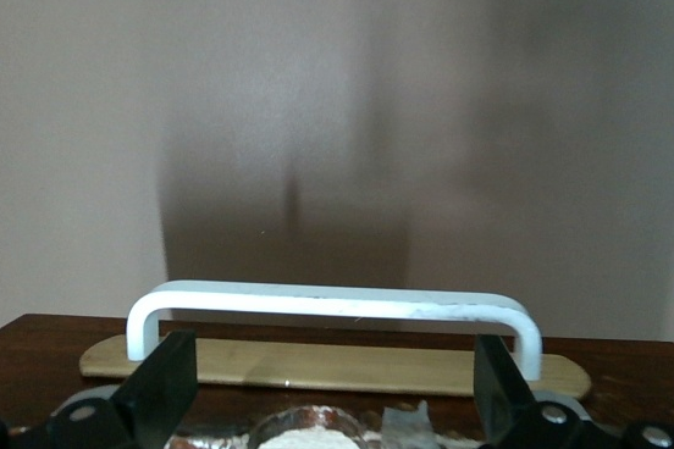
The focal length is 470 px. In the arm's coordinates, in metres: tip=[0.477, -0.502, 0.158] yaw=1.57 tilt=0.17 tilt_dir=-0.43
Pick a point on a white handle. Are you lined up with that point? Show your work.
White handle: pixel (220, 295)
Going straight down, the gripper lands at: (343, 313)
Offset right in the image ≈ -0.048 m
Offset up in the image ≈ 0.008 m
Image right, in the arm's axes = (cos(yaw), sin(yaw)) = (cos(1.57), sin(1.57)) = (0.001, 1.000)
Image up, in the arm's axes = (-sin(yaw), cos(yaw)) = (-1.000, 0.001)
Move = offset right × image right + offset up × image up = -0.048 × (0.001, 1.000) + 0.008 × (-1.000, 0.001) = (-0.008, -0.048) m
Target = tip + move = (0.477, -0.502) + (-0.008, -0.048) = (0.469, -0.550) m
Length of the move = √((-0.008)² + (-0.048)²) = 0.049 m
Lined up (within 0.02 m)? 0.049 ≥ 0.02, so no
